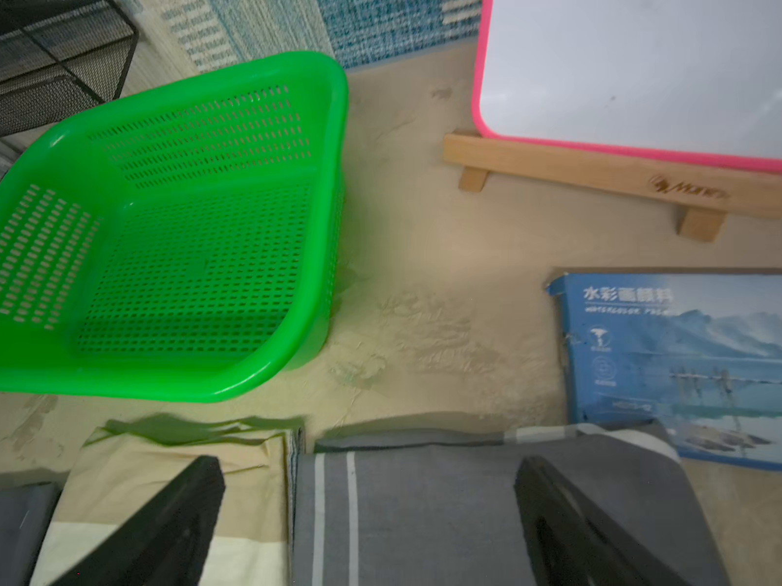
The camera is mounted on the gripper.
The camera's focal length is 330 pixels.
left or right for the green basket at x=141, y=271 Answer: left
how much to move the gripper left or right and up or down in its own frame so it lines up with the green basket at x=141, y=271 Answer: left 257 millimetres, down 59 millimetres
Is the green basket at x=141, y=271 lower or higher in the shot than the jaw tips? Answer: higher
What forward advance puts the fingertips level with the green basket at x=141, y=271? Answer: 273 millimetres
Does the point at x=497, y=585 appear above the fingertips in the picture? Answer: no
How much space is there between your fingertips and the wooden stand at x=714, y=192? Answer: 236 millimetres
